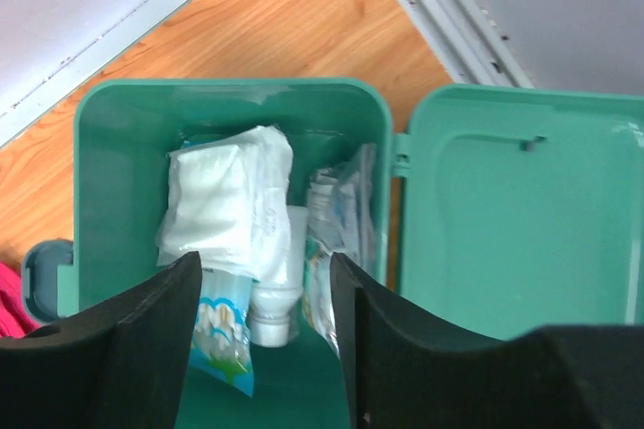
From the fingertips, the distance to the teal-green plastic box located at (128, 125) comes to 13.7 centimetres.
